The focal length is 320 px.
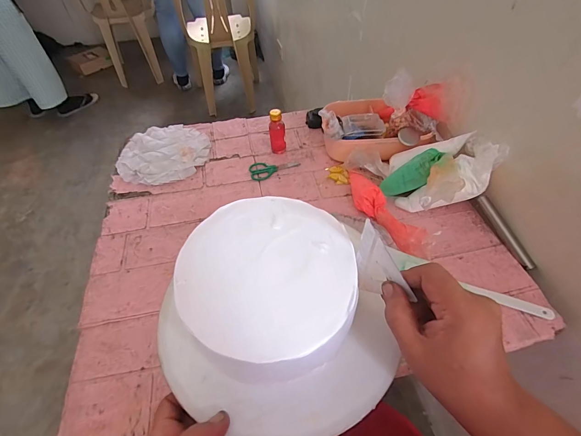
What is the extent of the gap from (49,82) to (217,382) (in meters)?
2.21

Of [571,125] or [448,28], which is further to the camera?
[448,28]

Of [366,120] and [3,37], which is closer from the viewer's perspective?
[366,120]

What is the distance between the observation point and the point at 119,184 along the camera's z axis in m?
0.60

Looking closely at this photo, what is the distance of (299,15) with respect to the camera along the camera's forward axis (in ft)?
4.50

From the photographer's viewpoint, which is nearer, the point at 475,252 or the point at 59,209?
the point at 475,252

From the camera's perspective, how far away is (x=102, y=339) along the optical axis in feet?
1.34

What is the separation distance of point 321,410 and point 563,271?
1.262ft

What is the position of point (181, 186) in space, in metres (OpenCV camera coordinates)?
(-0.204, -0.059, 0.592)

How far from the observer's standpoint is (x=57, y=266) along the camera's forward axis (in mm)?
1276

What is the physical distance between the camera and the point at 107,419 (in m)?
0.35

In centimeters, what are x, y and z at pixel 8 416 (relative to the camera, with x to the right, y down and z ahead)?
(-82.5, 58.0, 93.0)

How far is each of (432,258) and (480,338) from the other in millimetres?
277

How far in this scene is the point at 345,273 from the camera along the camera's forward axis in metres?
0.25

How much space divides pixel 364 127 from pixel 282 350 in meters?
0.49

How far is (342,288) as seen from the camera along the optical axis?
0.25 m

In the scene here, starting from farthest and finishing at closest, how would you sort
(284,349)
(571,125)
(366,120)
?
(366,120) → (571,125) → (284,349)

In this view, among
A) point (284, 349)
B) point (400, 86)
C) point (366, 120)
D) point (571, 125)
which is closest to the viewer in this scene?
point (284, 349)

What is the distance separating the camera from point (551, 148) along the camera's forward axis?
405 mm

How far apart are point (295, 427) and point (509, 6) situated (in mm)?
566

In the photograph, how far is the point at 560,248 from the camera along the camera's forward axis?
1.375 feet

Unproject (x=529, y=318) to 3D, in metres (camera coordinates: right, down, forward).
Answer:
(0.311, 0.130, 0.413)

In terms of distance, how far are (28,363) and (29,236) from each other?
1.997ft
